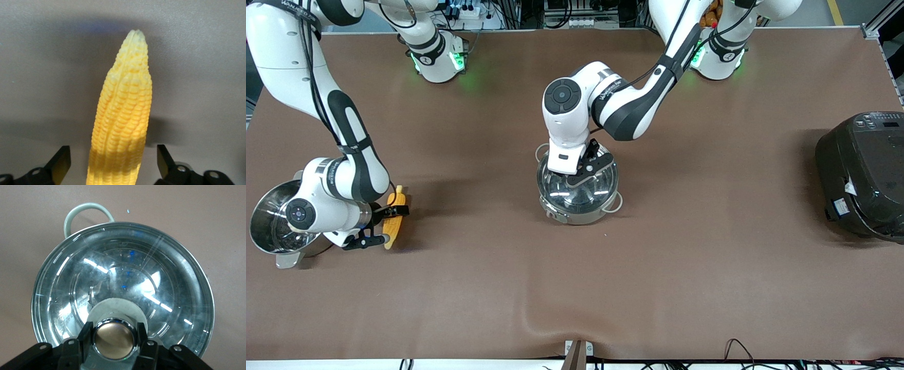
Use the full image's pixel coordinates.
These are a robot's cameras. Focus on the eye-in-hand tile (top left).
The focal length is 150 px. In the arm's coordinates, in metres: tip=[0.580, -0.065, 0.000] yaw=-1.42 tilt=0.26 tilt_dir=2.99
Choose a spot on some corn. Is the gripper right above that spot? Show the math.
Corn: pixel (123, 115)
Going straight down, the gripper lands at: (114, 147)
Offset right in the picture ≈ 0.013 m
Offset up in the picture ≈ 0.062 m
Picture right, in the arm's axes = (cos(yaw), sin(yaw)) = (cos(-1.42), sin(-1.42)) = (0.150, -0.989)
Picture up, in the arm's axes = (-sin(yaw), cos(yaw)) = (0.989, 0.150)
Move = offset right × picture right + offset up × picture up = 0.013 × (0.150, -0.989) + 0.062 × (0.989, 0.150) = (0.063, -0.004) m
New position = tip + move = (0.580, -0.065) + (0.063, -0.004) = (0.643, -0.069) m
Distance to move = √(0.063² + (-0.004)²) = 0.063 m
Lined up (within 0.02 m)? 0.063 ≥ 0.02, so no
